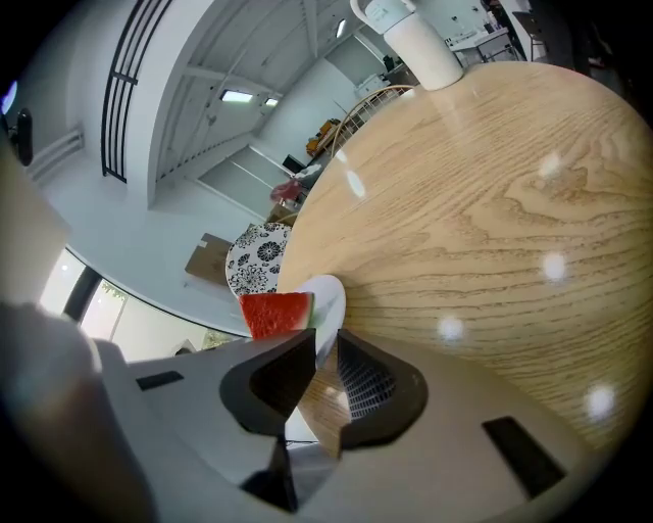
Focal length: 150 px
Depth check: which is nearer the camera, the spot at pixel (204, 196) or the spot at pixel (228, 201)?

The spot at pixel (204, 196)

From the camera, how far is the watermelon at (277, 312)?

0.5 ft

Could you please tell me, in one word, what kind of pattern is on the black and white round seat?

Floral

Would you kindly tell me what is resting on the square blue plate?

The plate is actually white and rounded rather than square and blue, and a slice of watermelon is on it.

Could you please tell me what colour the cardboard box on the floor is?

The cardboard box is brown.

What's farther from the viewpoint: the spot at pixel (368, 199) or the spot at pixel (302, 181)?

The spot at pixel (302, 181)

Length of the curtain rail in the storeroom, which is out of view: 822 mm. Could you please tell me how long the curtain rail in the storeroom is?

The curtain rail in the storeroom is 822 mm long.

